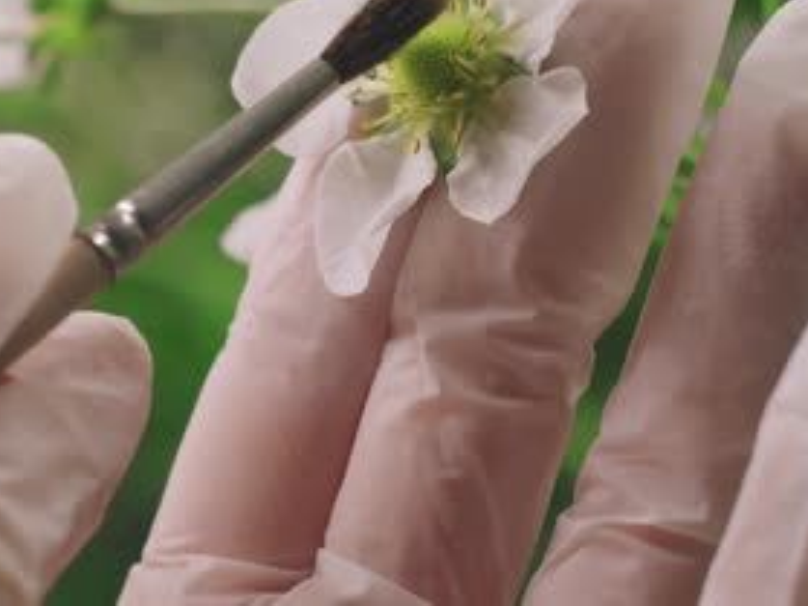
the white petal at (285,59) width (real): 1.0 centimeters.
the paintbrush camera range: 21.8 centimeters.
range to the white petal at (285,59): 23.2 centimeters.
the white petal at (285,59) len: 1.5 centimeters.
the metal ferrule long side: 2.8 centimeters.
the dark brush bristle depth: 21.9 centimeters.
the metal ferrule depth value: 21.9 centimeters.
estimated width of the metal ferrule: 0.4 centimeters.
